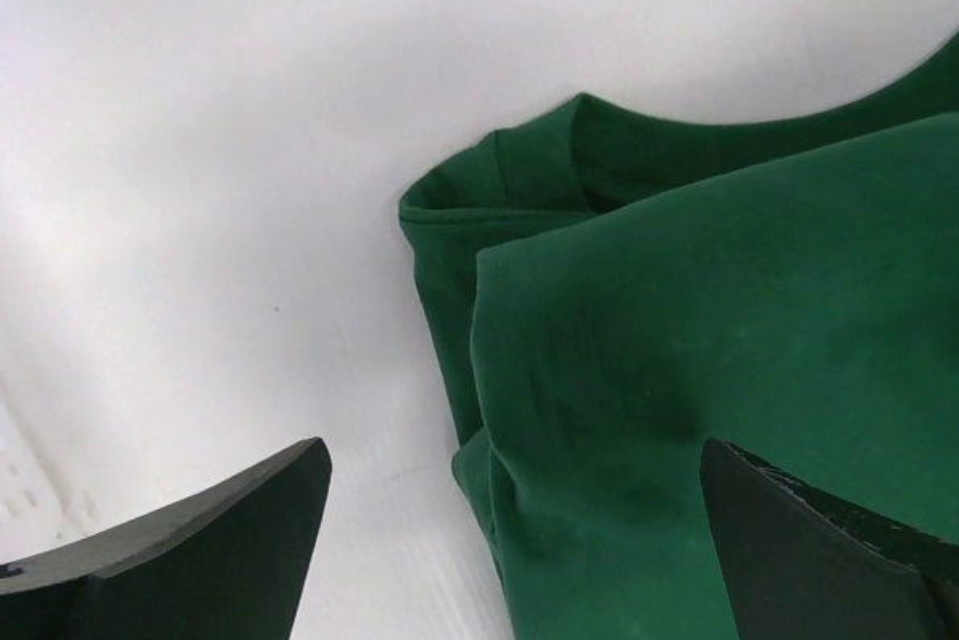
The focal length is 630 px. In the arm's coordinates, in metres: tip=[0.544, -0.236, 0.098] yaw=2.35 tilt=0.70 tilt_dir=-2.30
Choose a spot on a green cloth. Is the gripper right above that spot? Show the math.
Green cloth: at (800, 290)
Where the gripper would land: (504, 465)
Offset right in the picture ≈ 0.070 m
Offset up in the picture ≈ 0.043 m
Picture right, in the arm's axes = (cos(yaw), sin(yaw)) = (cos(2.35), sin(2.35)) = (-0.703, 0.711)
Picture up, in the arm's axes = (-sin(yaw), cos(yaw)) = (-0.711, -0.703)
Move = offset right · picture right + offset up · picture up = 0.070 · (-0.703, 0.711) + 0.043 · (-0.711, -0.703) = (-0.080, 0.020) m
Goal = tip + move = (0.544, -0.236) + (-0.080, 0.020) = (0.464, -0.216) m
Distance to move = √((-0.080)² + 0.020²) = 0.082 m
Lined up (within 0.02 m)? 0.082 ≥ 0.02, so no
